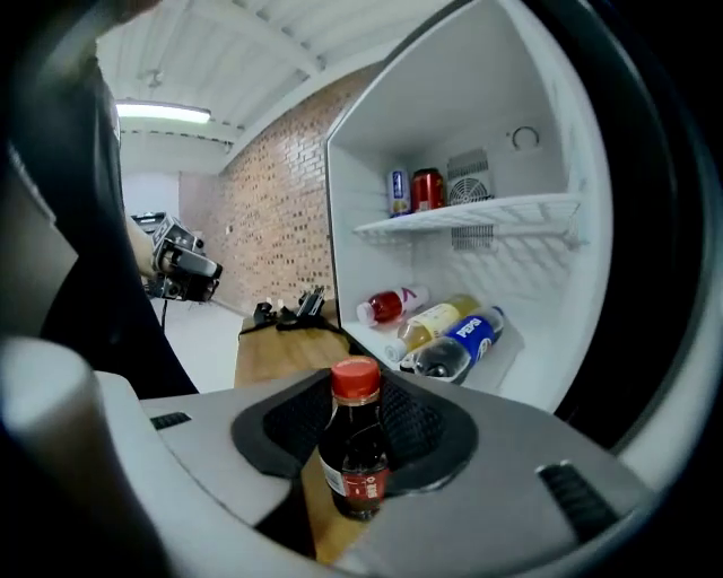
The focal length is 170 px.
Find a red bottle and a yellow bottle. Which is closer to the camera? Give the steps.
Red bottle: pixel (388, 306), depth ≈ 35.1 cm
Yellow bottle: pixel (430, 324), depth ≈ 23.0 cm
Depths: 23.0 < 35.1
Closer to the camera: yellow bottle
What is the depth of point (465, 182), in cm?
26.4
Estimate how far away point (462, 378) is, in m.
0.152
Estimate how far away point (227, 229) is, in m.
2.218
